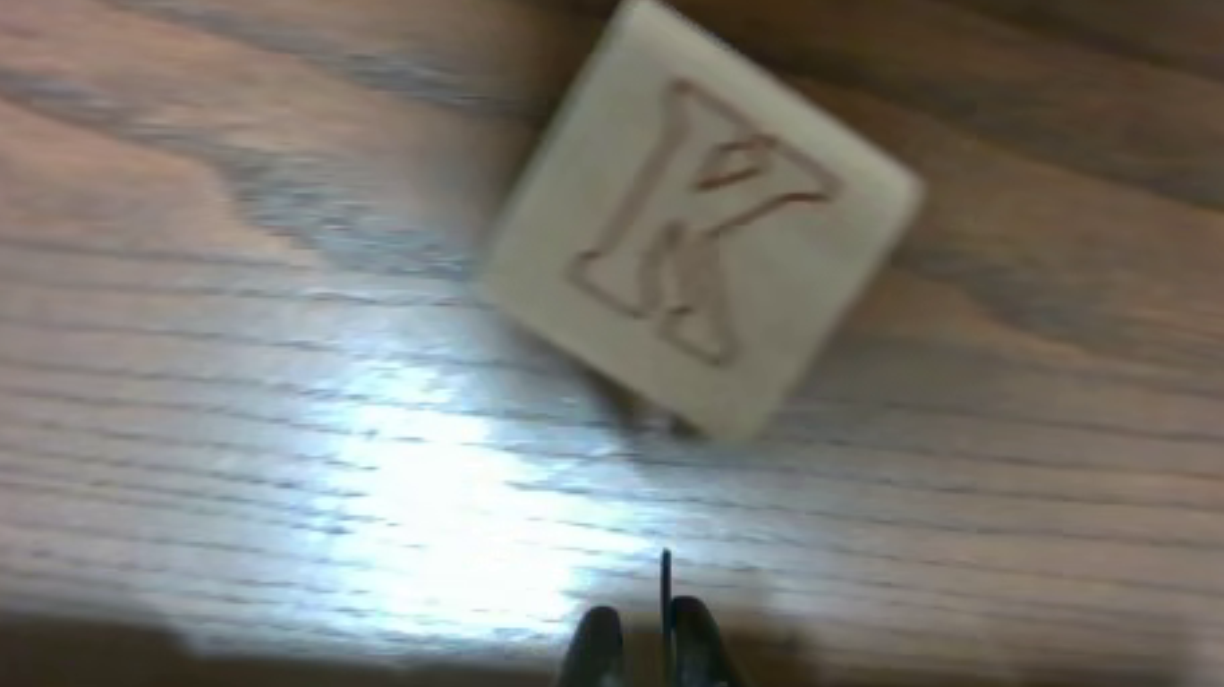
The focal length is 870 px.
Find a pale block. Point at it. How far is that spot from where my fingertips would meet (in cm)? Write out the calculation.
Where the fingertips would meet: at (623, 680), depth: about 9.5 cm
Pale block: at (707, 218), depth: about 7.5 cm
Forward = object depth - fingertip depth = 7.5 - 9.5 = -2.0 cm
Right of the fingertips: about 0.7 cm
Down from the fingertips: about -4.7 cm
Distance = sqrt(forward^2 + right^2 + down^2) = sqrt((-2.0)^2 + 0.7^2 + (-4.7)^2) = 5.2 cm
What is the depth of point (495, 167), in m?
0.10
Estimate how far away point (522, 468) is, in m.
0.12
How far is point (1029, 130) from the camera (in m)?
0.10
